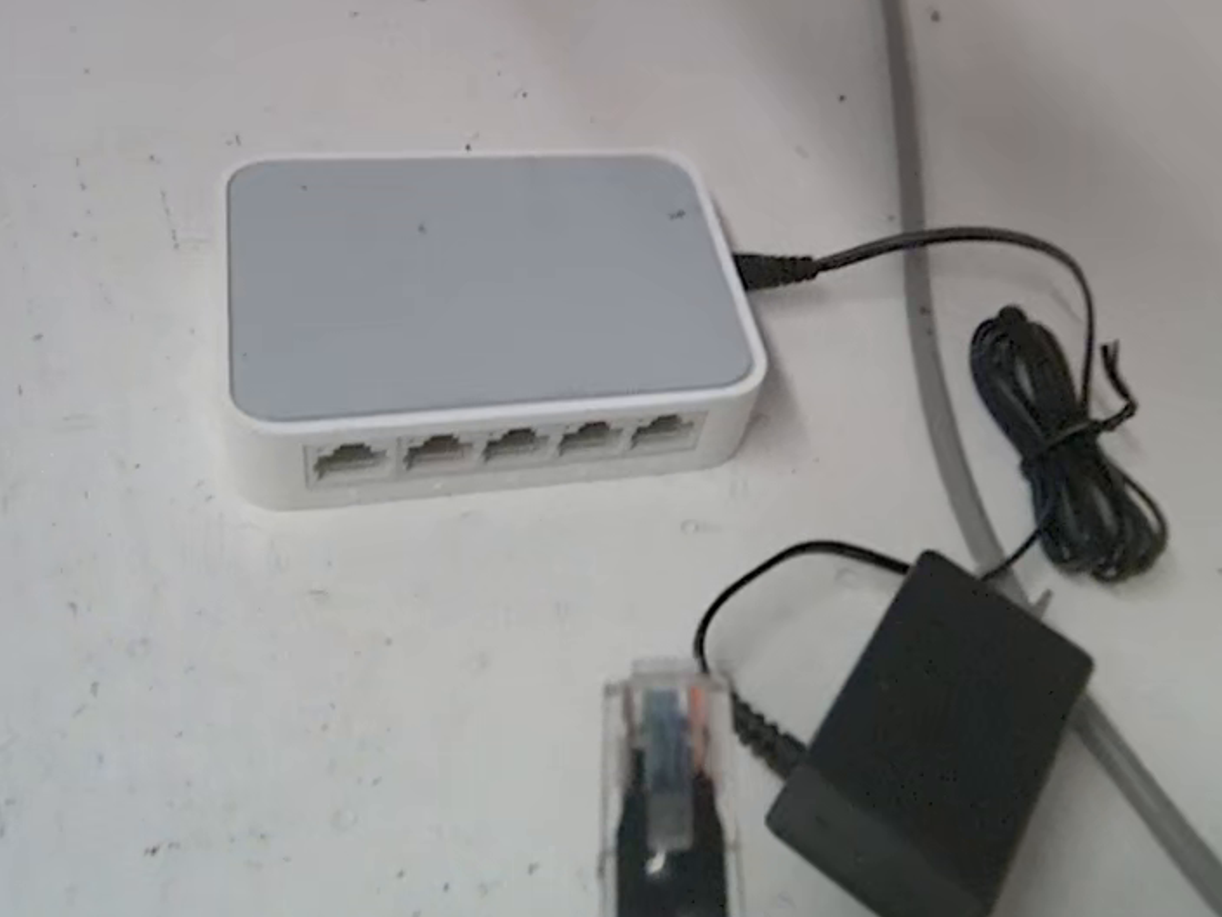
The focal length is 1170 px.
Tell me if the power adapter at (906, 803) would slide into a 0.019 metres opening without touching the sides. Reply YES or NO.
NO
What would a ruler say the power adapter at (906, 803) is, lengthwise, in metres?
about 0.053 metres
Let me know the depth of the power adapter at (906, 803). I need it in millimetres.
about 180 millimetres
